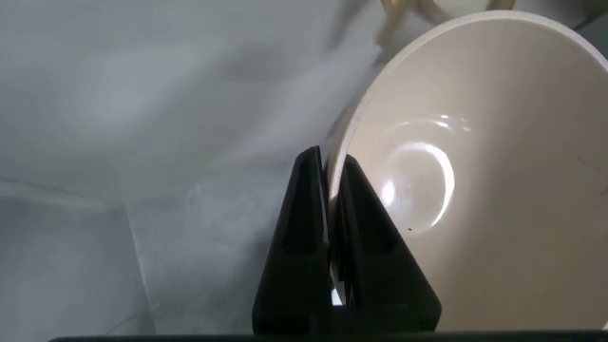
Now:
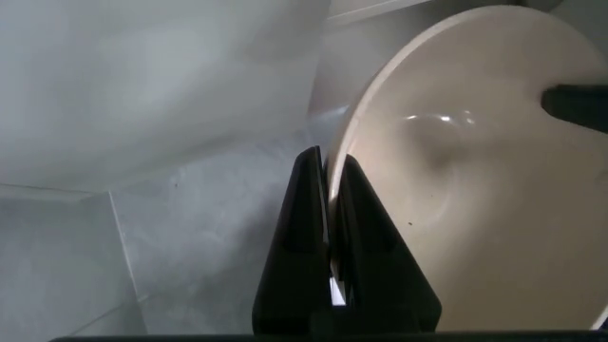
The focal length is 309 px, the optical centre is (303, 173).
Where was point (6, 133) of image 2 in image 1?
[101, 150]
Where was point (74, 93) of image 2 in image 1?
[170, 121]
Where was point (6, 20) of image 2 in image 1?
[168, 74]
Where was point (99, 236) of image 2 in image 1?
[119, 245]
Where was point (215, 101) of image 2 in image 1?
[260, 128]
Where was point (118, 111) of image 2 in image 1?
[189, 134]
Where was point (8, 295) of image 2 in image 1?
[58, 295]
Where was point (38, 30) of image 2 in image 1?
[181, 80]
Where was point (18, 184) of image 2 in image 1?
[72, 194]
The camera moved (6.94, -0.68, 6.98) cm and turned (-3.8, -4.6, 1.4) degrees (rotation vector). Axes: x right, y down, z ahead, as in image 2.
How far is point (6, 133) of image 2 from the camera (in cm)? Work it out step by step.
In image 1: (101, 150)
Lens distortion: small
Without the rotation = (101, 150) rotated by (3.8, 4.6, -1.4) degrees = (133, 135)
Disparity in x = 133 − 6 = 127 px
Pixels from centre = 133 − 303 = -170 px
Depth = (focal length × move right − pixels from centre × move ahead) ÷ disparity = (309 × 6.94 − (-170) × 6.98) ÷ 127 = (2144.46 − (-1186.6)) ÷ 127 = 3331.06 ÷ 127 = 26.2 cm
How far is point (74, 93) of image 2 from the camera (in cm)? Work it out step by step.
In image 1: (170, 121)
Lens distortion: small
Without the rotation = (170, 121) rotated by (3.8, 4.6, -1.4) degrees = (196, 105)
Disparity in x = 196 − 74 = 122 px
Pixels from centre = 196 − 303 = -107 px
Depth = (focal length × move right − pixels from centre × move ahead) ÷ disparity = (309 × 6.94 − (-107) × 6.98) ÷ 122 = (2144.46 − (-746.86)) ÷ 122 = 2891.32 ÷ 122 = 23.7 cm
